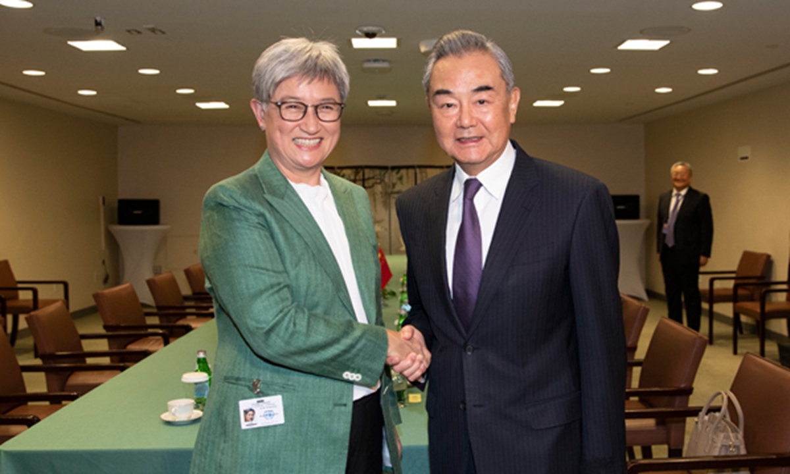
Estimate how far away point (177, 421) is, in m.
2.27
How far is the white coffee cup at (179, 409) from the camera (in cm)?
228.3
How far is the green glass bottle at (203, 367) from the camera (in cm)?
266.6
